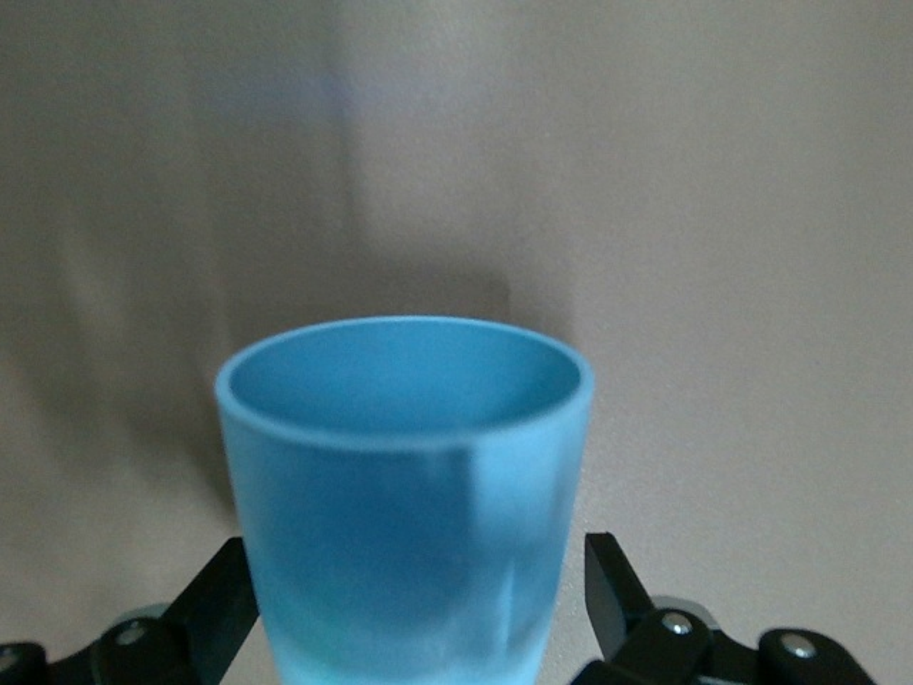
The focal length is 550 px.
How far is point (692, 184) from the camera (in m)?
0.158
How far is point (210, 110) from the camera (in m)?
0.143
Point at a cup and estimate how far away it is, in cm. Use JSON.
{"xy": [407, 493], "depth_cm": 10.2}
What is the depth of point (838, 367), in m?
0.173
